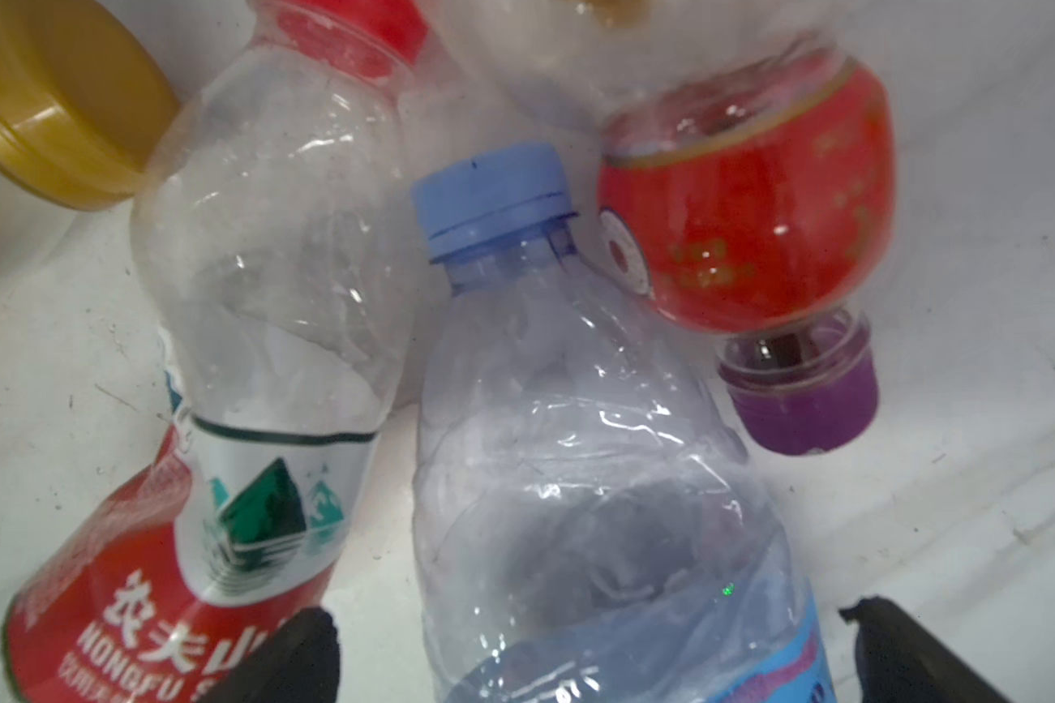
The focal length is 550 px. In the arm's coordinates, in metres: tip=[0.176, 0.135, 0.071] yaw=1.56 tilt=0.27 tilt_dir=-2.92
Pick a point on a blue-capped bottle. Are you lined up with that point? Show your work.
Blue-capped bottle: pixel (628, 655)
Spot straight below the gripper: (587, 570)
Error right in the image ≈ 0.008 m
Error up in the image ≈ -0.016 m
Image right, in the arm's axes = (cos(yaw), sin(yaw)) = (cos(1.56), sin(1.56)) = (0.011, 1.000)
Image up, in the arm's axes = (-sin(yaw), cos(yaw)) = (-1.000, 0.011)
Move = error right * image right + error up * image up = 0.008 * (0.011, 1.000) + (-0.016) * (-1.000, 0.011) = (0.016, 0.008) m
Target = tip + move = (0.176, 0.135) + (0.016, 0.008) = (0.192, 0.143) m
Length of the move = sqrt(0.016^2 + 0.008^2) = 0.018 m
Lined up (within 0.02 m)? 0.018 < 0.02, so yes
